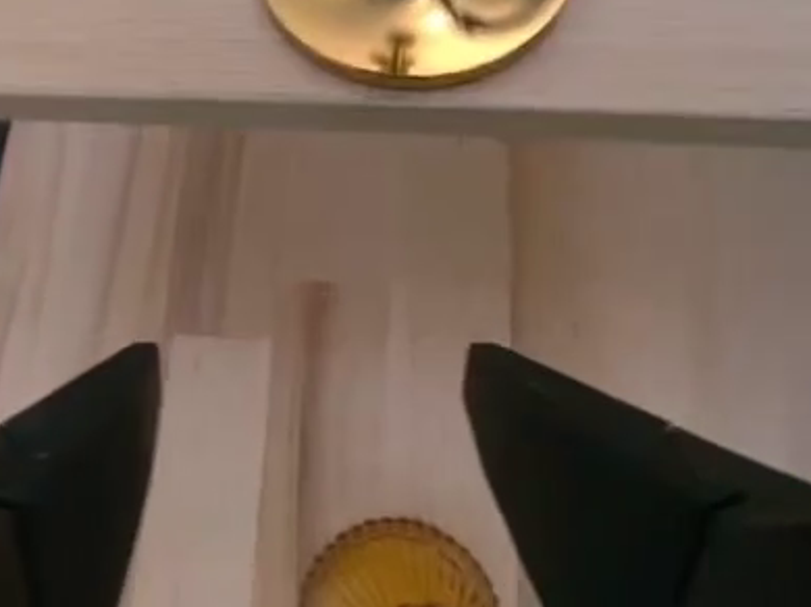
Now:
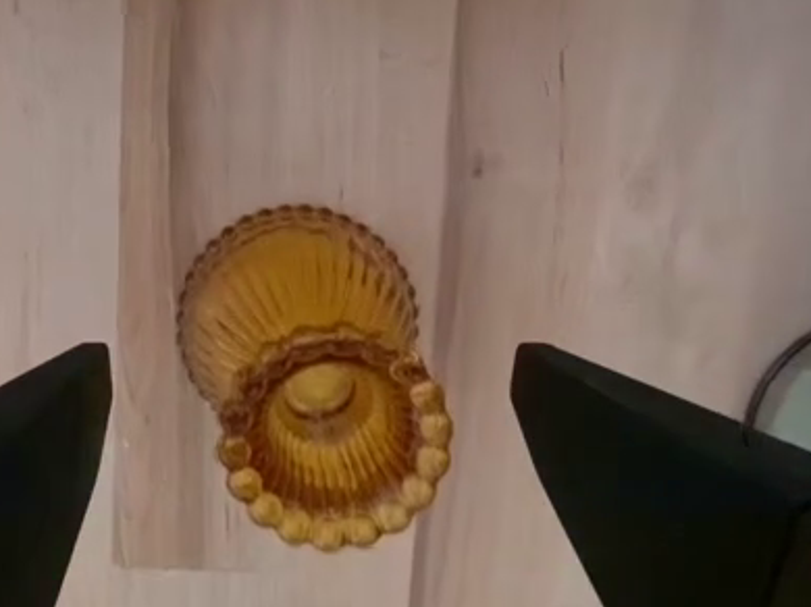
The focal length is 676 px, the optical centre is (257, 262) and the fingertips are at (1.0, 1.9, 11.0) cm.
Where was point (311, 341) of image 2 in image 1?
out of view
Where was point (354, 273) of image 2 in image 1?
[443, 575]
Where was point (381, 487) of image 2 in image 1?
out of view
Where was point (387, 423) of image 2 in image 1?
out of view
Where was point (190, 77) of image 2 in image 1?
[316, 415]
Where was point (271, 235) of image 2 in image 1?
[377, 542]
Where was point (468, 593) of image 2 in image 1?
out of view
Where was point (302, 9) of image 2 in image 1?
[399, 361]
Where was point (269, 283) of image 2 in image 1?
[377, 580]
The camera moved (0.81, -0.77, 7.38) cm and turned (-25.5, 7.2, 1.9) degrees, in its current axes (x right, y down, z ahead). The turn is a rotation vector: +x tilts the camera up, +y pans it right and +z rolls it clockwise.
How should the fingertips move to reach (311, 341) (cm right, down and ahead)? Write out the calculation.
Match in image 1: out of view, so can't triangulate
Estimated depth ≈ 11.8 cm
Right of the camera = (x − centre x) × depth ÷ focal length = (311 − 257) × 11.8 ÷ 676 = 0.9 cm
Down from the camera = (y − centre y) × depth ÷ focal length = (341 − 262) × 11.8 ÷ 676 = 1.4 cm
From the fingertips = (right, down, depth) − fingertips = (0.9, 1.4, 11.8) − (1.0, 1.9, 11.0) = (-0.1, -0.5, 0.8) cm
Is that point where the fingertips would close? maybe
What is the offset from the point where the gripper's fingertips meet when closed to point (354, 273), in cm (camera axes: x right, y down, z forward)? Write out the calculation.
Match in image 1: (443, 575)
Lens distortion: small, but there's too little parallax to triangulate reliably
Estimated depth ≈ 16.1 cm
Right of the camera = (x − centre x) × depth ÷ focal length = (354 − 257) × 16.1 ÷ 676 = 2.3 cm
Down from the camera = (y − centre y) × depth ÷ focal length = (273 − 262) × 16.1 ÷ 676 = 0.3 cm
From the fingertips = (right, down, depth) − fingertips = (2.3, 0.3, 16.1) − (1.0, 1.9, 11.0) = (1.3, -1.6, 5.1) cm
Is that point where the fingertips would close? no
